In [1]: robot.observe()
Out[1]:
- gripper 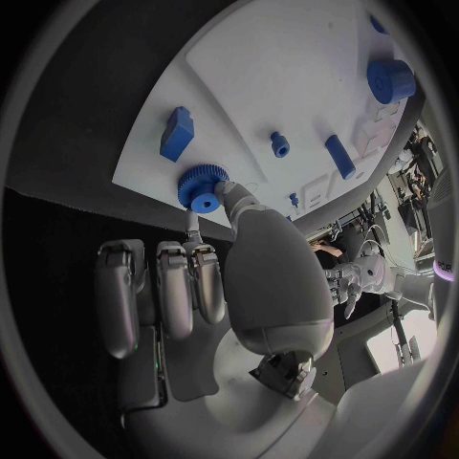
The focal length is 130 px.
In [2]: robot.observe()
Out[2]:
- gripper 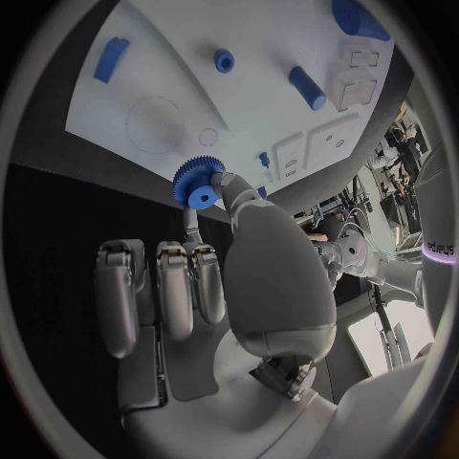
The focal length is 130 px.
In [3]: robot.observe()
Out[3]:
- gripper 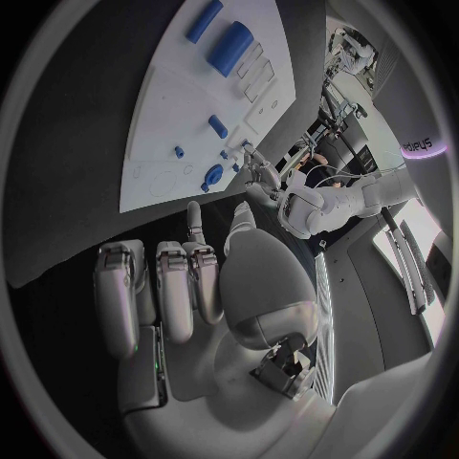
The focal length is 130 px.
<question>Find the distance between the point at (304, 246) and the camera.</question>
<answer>Approximately 98.3 inches.</answer>
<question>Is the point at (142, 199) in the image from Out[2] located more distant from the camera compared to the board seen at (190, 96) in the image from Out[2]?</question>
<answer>Yes.</answer>
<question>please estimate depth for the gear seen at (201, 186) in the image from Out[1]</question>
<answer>It's 4.8 inches away.</answer>
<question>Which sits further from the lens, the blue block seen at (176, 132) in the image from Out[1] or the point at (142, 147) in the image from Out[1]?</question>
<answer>Farther: the point at (142, 147) in the image from Out[1]</answer>
